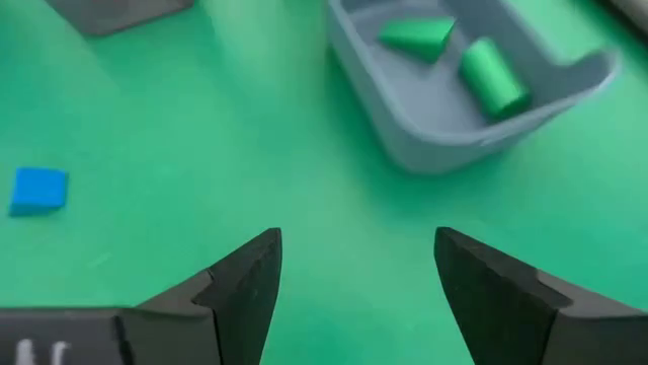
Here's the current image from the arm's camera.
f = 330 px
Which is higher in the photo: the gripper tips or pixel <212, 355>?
The gripper tips
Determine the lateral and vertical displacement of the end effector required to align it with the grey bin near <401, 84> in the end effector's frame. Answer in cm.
5.3 cm to the right, 3.7 cm up
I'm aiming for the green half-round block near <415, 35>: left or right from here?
Right
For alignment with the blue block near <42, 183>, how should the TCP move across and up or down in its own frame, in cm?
21.6 cm to the left, 2.6 cm down
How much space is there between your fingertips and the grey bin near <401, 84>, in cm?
20.1 cm
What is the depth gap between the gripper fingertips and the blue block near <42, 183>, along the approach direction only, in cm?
12.3 cm
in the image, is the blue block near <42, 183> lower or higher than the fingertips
Higher
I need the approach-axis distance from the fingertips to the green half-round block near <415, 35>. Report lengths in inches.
8.2 in
